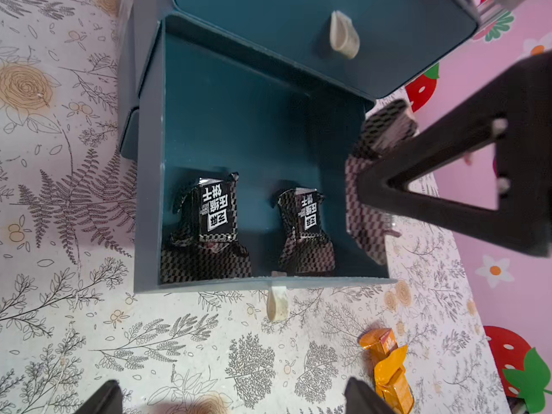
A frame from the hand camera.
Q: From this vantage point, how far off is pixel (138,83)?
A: 188 millimetres
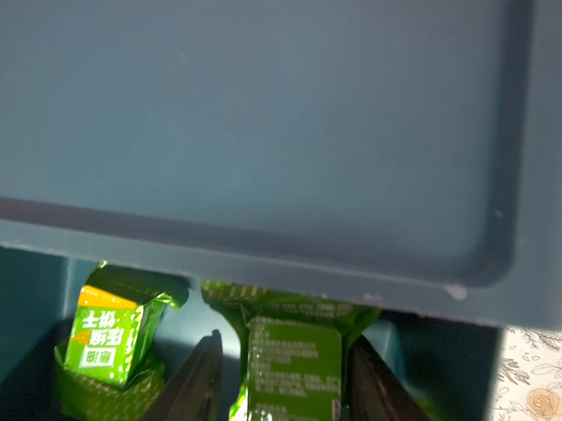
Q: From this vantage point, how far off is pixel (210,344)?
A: 87 millimetres
